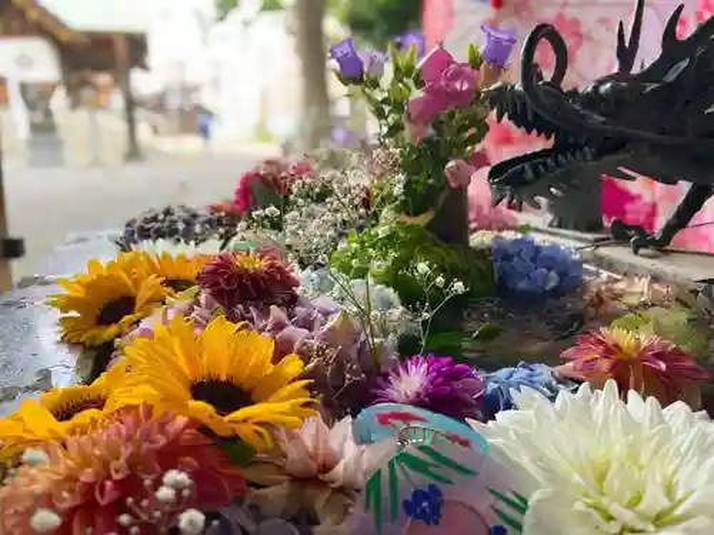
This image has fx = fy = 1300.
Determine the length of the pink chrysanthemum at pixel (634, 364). 131mm.
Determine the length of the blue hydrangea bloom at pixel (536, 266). 109mm.
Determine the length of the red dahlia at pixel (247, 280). 96mm.
